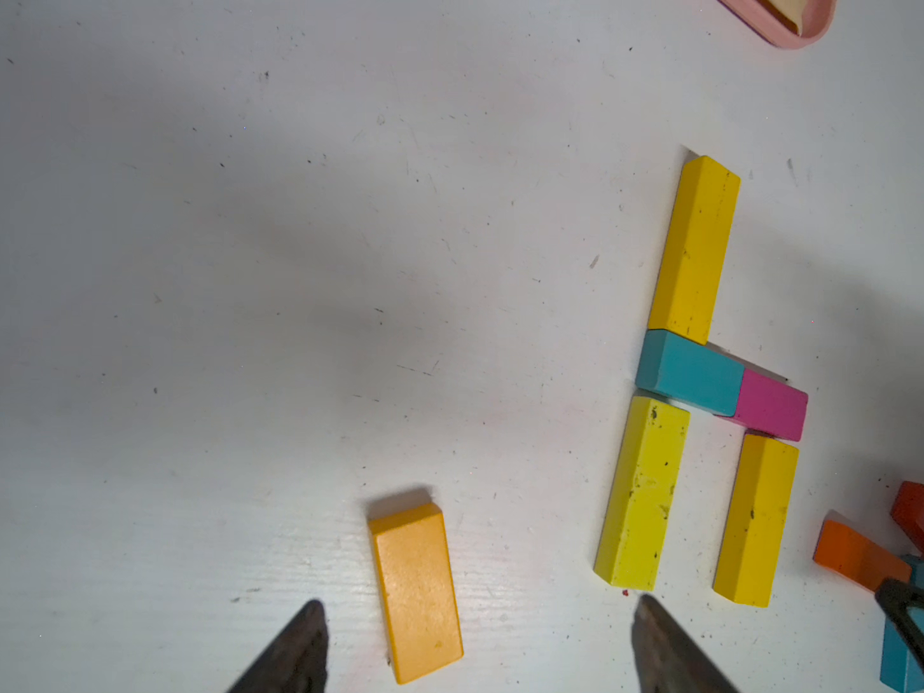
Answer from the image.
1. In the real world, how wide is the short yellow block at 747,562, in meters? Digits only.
0.032
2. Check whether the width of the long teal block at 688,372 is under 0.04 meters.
Yep
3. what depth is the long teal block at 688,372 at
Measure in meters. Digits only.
0.219
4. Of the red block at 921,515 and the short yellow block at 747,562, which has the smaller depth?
short yellow block
